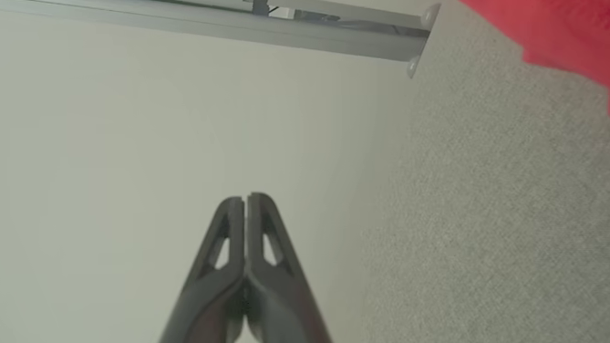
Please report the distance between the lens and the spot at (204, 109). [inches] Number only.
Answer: 28.4
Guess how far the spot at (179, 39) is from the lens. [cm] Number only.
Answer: 65.1
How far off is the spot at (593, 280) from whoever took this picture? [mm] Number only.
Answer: 193
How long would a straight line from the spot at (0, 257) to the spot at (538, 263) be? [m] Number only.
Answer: 0.991
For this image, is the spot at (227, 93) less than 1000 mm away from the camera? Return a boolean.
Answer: True
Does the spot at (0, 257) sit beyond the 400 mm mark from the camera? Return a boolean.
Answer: True
